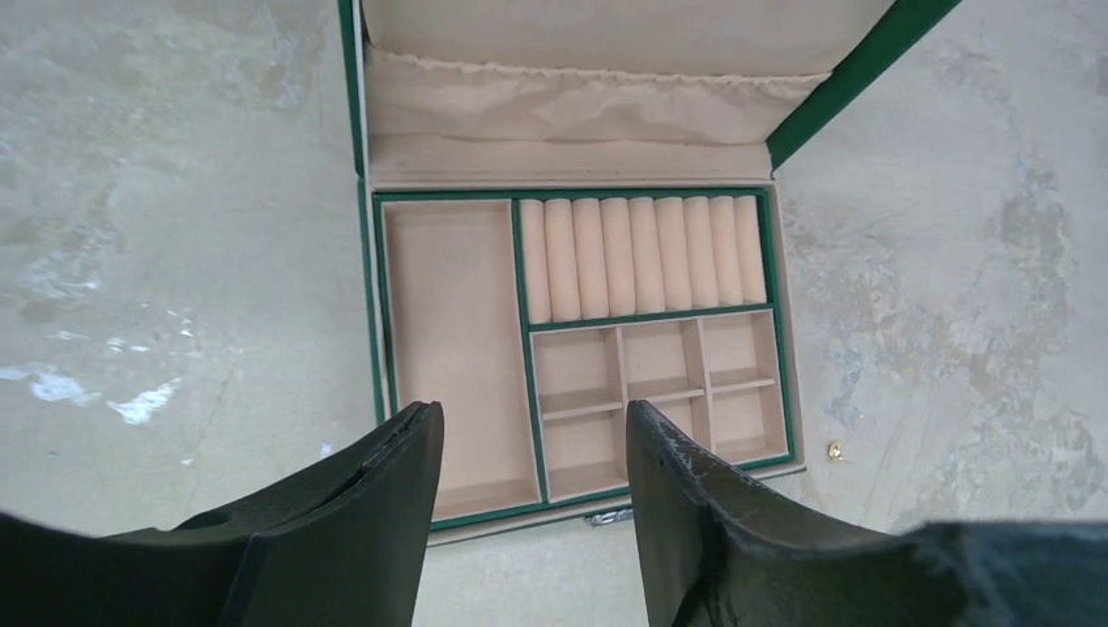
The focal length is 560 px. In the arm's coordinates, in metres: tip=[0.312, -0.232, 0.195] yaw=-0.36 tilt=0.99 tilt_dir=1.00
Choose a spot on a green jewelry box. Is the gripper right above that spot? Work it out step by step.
Green jewelry box: pixel (575, 143)
Spot straight below the gripper: (462, 401)
Offset right in the picture ≈ 0.050 m
Offset up in the picture ≈ 0.130 m
Picture right, in the arm's axes = (cos(yaw), sin(yaw)) = (cos(-0.36), sin(-0.36)) = (0.936, -0.352)
Picture up, in the arm's axes = (-sin(yaw), cos(yaw)) = (0.352, 0.936)
Move = offset right · picture right + offset up · picture up = 0.050 · (0.936, -0.352) + 0.130 · (0.352, 0.936) = (0.093, 0.104) m
Target = tip + move = (0.312, -0.232) + (0.093, 0.104) = (0.405, -0.128) m
Distance to move = √(0.093² + 0.104²) = 0.140 m
Lined up (within 0.02 m)? 0.140 ≥ 0.02, so no
